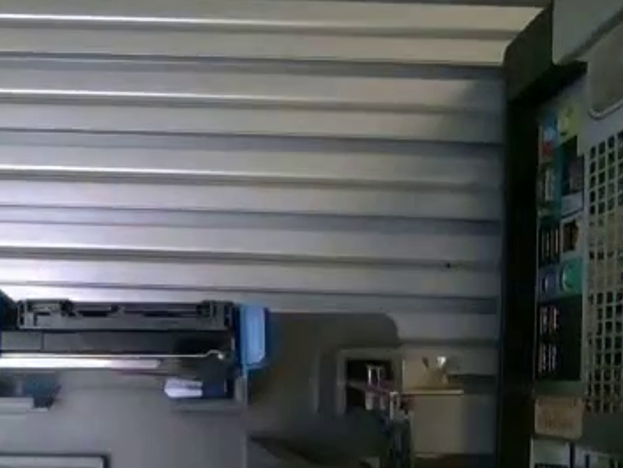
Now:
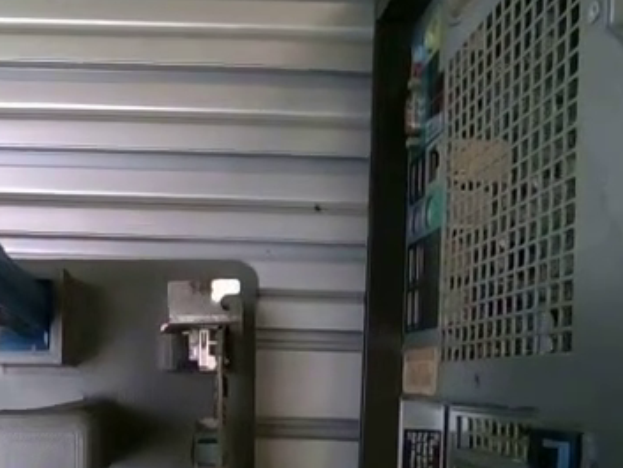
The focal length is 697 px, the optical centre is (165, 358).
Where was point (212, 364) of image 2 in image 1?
[398, 420]
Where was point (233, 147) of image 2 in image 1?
[374, 210]
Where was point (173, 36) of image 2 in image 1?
[319, 110]
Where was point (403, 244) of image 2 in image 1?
[532, 301]
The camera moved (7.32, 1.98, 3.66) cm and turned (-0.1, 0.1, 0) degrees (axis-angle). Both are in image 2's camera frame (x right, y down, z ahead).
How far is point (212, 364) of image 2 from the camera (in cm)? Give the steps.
Match in image 1: (398, 420)
Lens distortion: small
With the camera's turn undone = (398, 420) rotated by (0.1, -0.1, 0) degrees = (397, 419)
Disparity in x = 397 - 212 = 185 px
Pixels from centre = 397 - 165 = 232 px
Depth = (focal length · move right - pixels from centre · move ahead) / disparity = (697 · 7.32 - 232 · 3.66) / 185 = (5102.04 - 849.12) / 185 = 4252.92 / 185 = 23.0 cm
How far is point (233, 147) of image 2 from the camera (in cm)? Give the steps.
Match in image 1: (374, 210)
Lens distortion: small
With the camera's turn undone = (374, 210) rotated by (0.1, -0.1, 0) degrees = (373, 209)
Disparity in x = 373 - 233 = 140 px
Pixels from centre = 373 - 165 = 208 px
Depth = (focal length · move right - pixels from centre · move ahead) / disparity = (697 · 7.32 - 208 · 3.66) / 140 = (5102.04 - 761.28) / 140 = 4340.76 / 140 = 31.0 cm
